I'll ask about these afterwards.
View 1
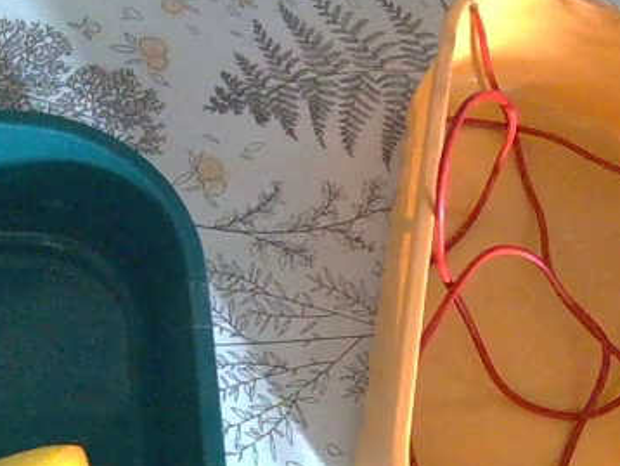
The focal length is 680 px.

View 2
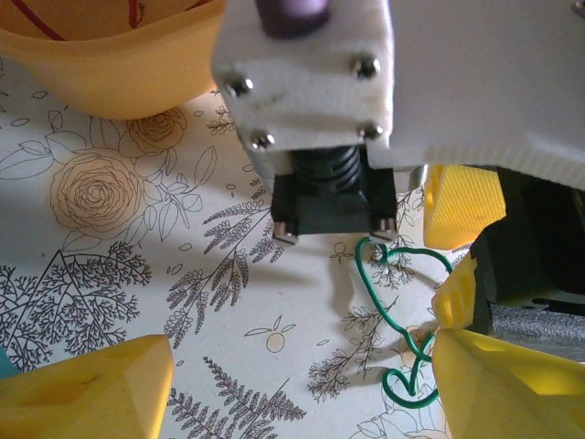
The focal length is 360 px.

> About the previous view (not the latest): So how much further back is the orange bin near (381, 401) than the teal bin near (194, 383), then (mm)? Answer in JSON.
{"answer_mm": 36}
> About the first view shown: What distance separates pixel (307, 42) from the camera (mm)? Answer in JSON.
{"answer_mm": 310}
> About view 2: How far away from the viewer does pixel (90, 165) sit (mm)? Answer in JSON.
{"answer_mm": 160}
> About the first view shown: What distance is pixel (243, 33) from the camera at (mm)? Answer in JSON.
{"answer_mm": 301}
